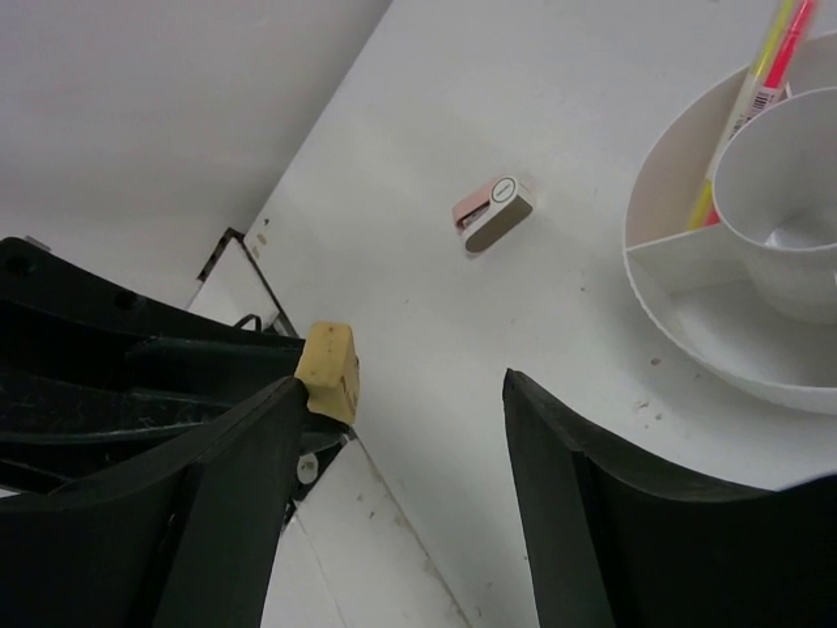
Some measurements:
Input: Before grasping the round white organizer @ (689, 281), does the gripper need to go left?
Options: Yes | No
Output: No
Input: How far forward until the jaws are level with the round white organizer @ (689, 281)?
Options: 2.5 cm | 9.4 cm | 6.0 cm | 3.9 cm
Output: 9.4 cm
